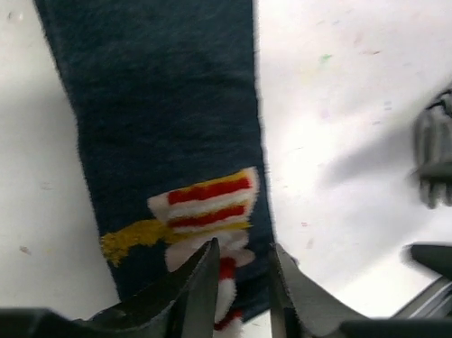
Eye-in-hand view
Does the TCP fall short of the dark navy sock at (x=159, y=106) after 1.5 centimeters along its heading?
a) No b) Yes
b
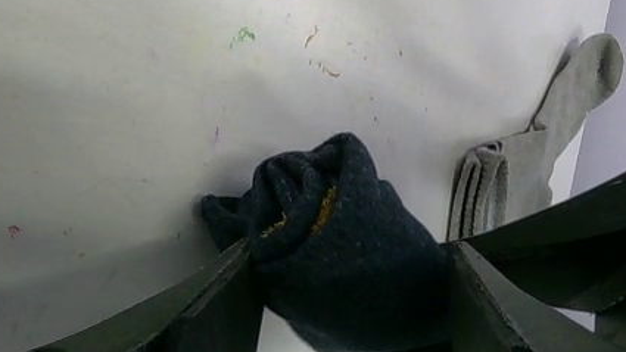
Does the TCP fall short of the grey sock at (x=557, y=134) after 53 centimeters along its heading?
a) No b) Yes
a
